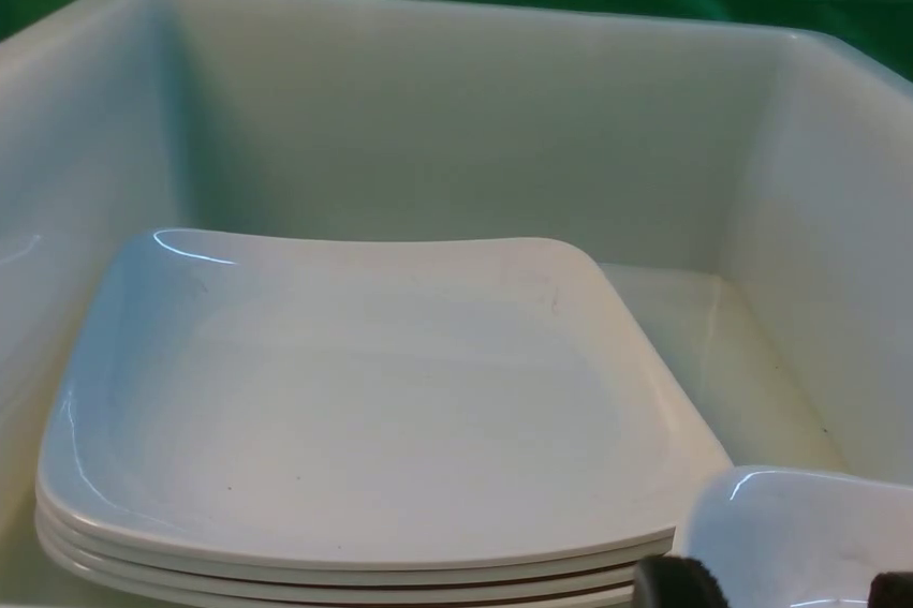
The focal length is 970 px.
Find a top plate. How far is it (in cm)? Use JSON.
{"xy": [349, 403], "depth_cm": 38.1}
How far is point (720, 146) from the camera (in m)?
0.553
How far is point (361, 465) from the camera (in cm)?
34.6
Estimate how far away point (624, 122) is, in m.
0.545
